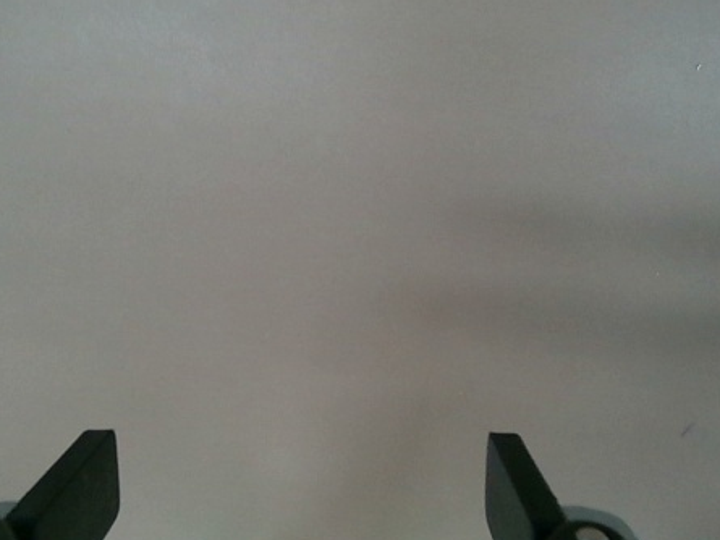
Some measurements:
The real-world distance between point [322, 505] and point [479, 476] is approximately 179 mm.
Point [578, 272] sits 650 mm from the camera.
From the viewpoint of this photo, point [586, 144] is 618 mm away.
